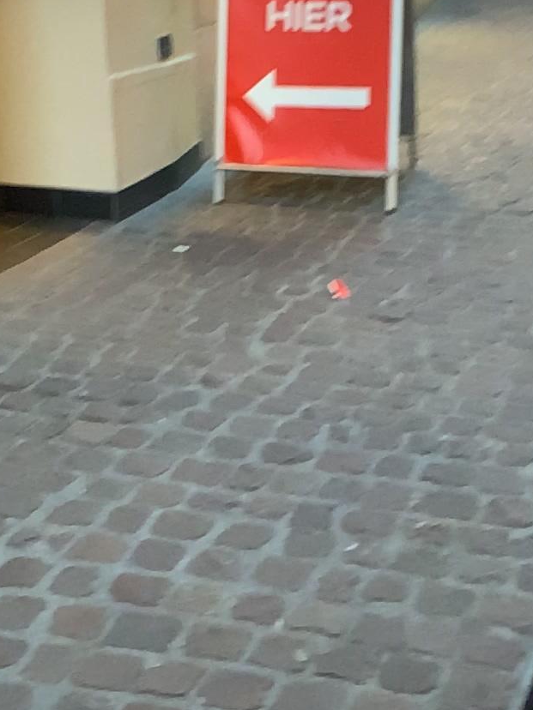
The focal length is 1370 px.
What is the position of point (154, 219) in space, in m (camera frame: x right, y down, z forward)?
(-0.35, -0.42, 4.28)

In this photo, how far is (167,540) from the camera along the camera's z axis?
2.42 metres

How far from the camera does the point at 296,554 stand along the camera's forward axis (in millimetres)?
2374

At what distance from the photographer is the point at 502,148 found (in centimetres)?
487

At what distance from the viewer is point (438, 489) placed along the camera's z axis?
2.57m

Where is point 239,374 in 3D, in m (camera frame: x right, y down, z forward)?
(-0.06, 0.04, 3.10)

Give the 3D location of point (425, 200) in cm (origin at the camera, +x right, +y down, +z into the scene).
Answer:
(51, -49, 434)

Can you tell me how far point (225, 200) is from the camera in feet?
14.5

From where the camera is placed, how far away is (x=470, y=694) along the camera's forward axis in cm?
200

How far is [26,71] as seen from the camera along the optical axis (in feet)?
14.3

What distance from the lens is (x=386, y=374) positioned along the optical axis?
3.07m

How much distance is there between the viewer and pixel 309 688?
201 cm
